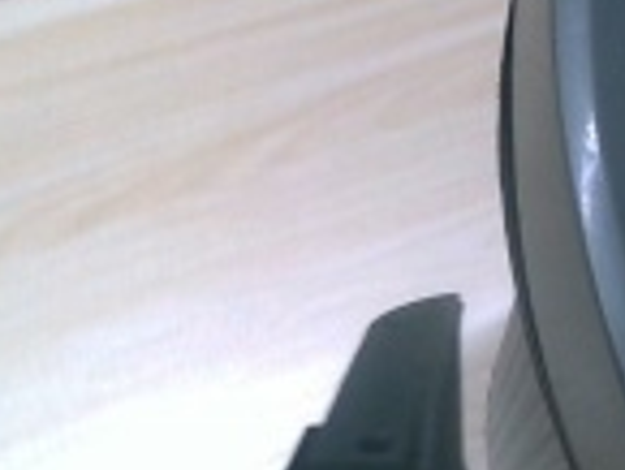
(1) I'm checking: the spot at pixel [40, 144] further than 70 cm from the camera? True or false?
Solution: False
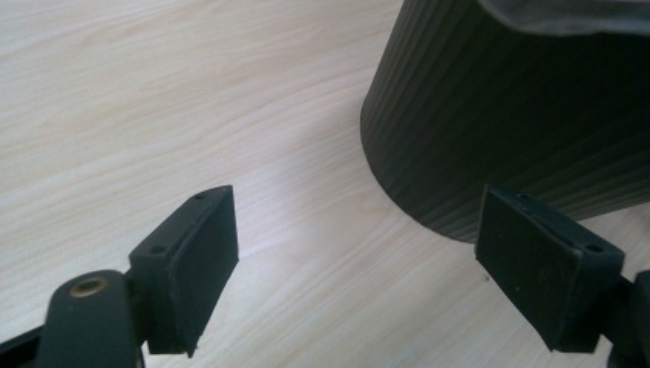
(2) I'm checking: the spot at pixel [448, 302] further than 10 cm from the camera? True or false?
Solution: True
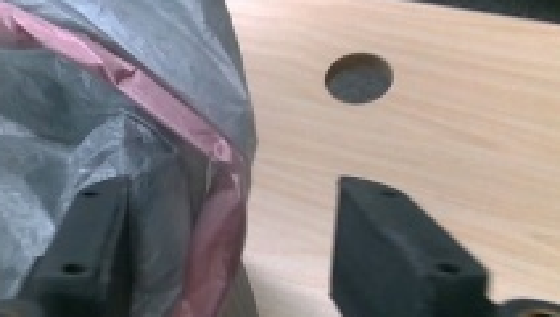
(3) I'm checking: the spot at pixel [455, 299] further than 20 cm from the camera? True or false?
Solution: False
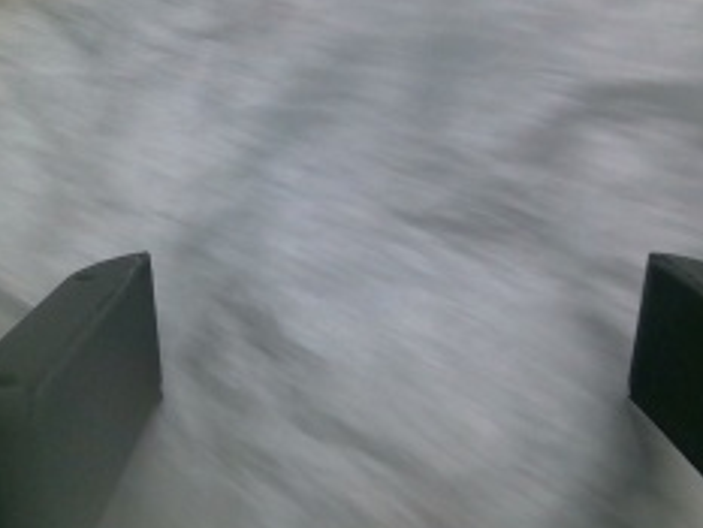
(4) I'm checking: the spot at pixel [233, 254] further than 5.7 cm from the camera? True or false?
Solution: True
